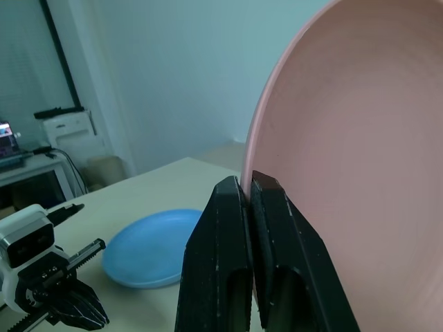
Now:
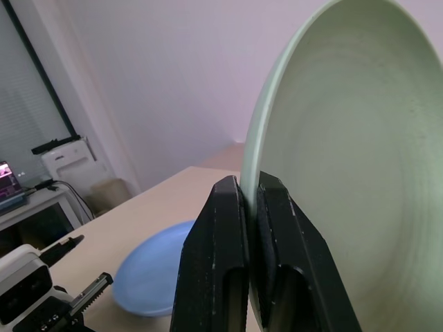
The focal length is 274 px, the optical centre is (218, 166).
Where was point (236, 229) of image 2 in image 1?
on the gripper
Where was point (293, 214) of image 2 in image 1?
on the gripper
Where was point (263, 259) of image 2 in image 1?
on the gripper
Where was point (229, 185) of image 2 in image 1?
on the gripper
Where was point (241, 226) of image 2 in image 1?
on the gripper
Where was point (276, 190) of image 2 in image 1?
on the gripper
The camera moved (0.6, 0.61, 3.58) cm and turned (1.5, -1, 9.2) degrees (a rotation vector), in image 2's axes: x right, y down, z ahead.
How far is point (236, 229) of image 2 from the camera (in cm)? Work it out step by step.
Match in image 1: it moves with the camera, so can't triangulate
Estimated depth ~ 6.5 cm
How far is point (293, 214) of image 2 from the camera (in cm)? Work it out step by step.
Match in image 1: it moves with the camera, so can't triangulate
Estimated depth ~ 6.8 cm
